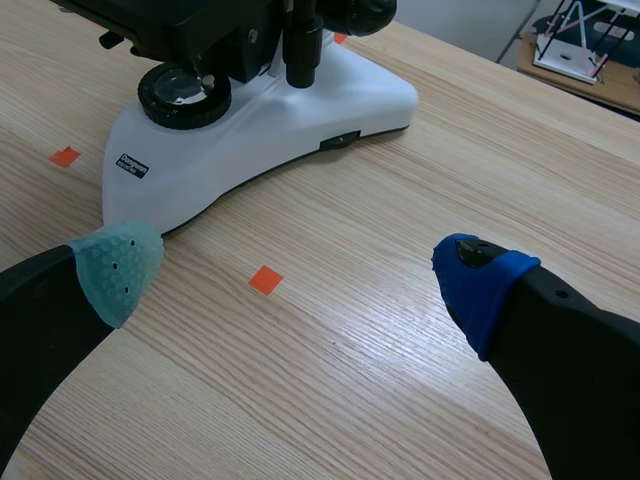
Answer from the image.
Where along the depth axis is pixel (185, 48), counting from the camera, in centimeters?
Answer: 16.6 cm
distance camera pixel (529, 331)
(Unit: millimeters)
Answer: 83 mm
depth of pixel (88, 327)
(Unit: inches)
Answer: 3.7 in
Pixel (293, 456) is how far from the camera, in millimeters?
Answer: 242 mm
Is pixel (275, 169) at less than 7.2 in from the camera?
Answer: No
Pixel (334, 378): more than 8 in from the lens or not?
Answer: Yes
